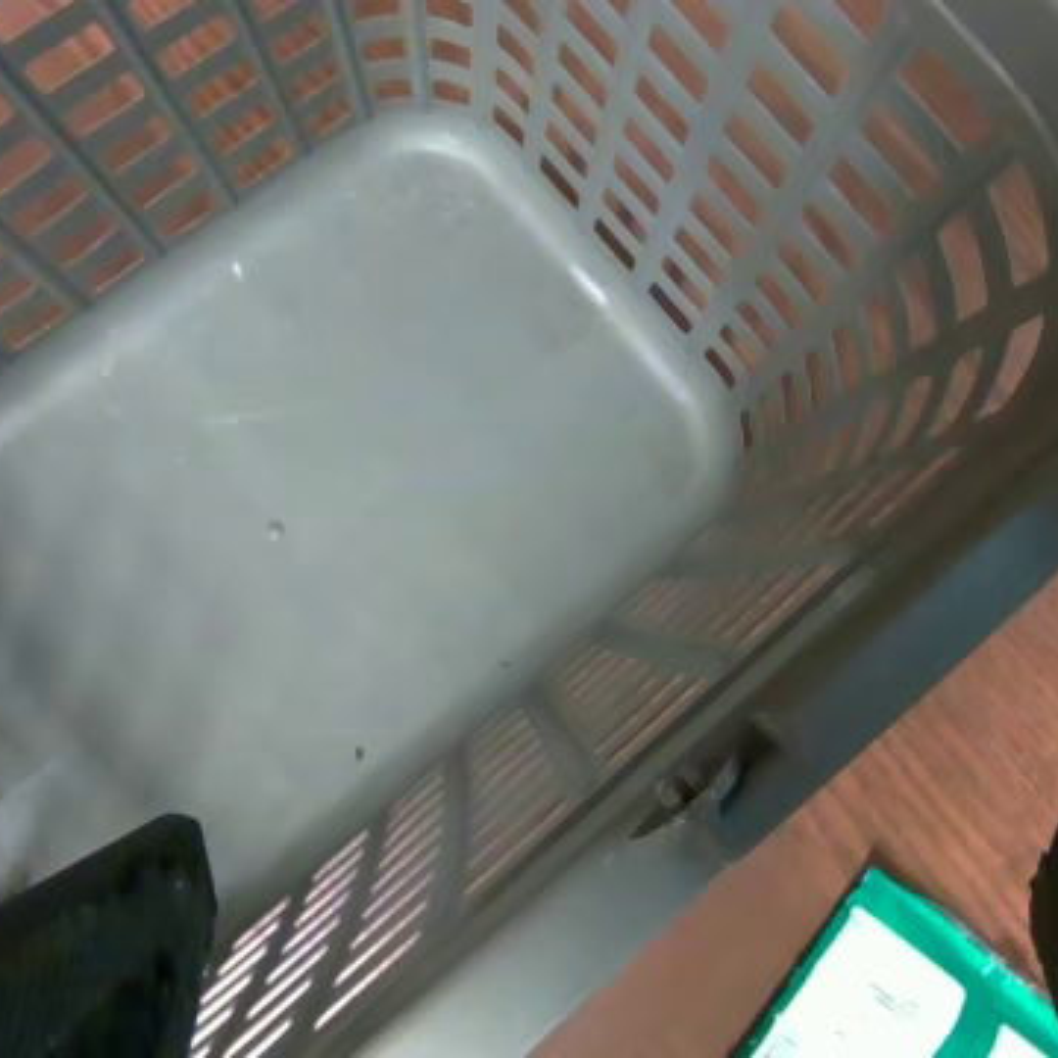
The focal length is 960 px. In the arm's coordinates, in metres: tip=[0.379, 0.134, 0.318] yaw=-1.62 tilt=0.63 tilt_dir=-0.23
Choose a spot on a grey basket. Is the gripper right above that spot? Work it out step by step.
Grey basket: pixel (315, 533)
Going straight down, the gripper lands at: (519, 730)
Error right in the image ≈ -0.088 m
Error up in the image ≈ 0.082 m
Image right, in the arm's axes = (cos(yaw), sin(yaw)) = (cos(-1.62), sin(-1.62)) = (-0.049, -0.999)
Image up, in the arm's axes = (-sin(yaw), cos(yaw)) = (0.999, -0.049)
Move = error right · image right + error up · image up = -0.088 · (-0.049, -0.999) + 0.082 · (0.999, -0.049) = (0.086, 0.084) m
Goal = tip + move = (0.379, 0.134) + (0.086, 0.084) = (0.465, 0.218) m
Distance to move = √(0.086² + 0.084²) = 0.120 m
Lined up (within 0.02 m)? 0.120 ≥ 0.02, so no
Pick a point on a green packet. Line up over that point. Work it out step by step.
Green packet: pixel (897, 988)
Going straight down, the gripper lands at: (519, 730)
Error right in the image ≈ 0.164 m
Error up in the image ≈ -0.109 m
Image right, in the arm's axes = (cos(yaw), sin(yaw)) = (cos(-1.62), sin(-1.62)) = (-0.049, -0.999)
Image up, in the arm's axes = (-sin(yaw), cos(yaw)) = (0.999, -0.049)
Move = error right · image right + error up · image up = 0.164 · (-0.049, -0.999) + (-0.109) · (0.999, -0.049) = (-0.117, -0.158) m
Goal = tip + move = (0.379, 0.134) + (-0.117, -0.158) = (0.262, -0.024) m
Distance to move = √((-0.117)² + (-0.158)²) = 0.197 m
Already lined up (within 0.02 m)? 0.197 ≥ 0.02, so no
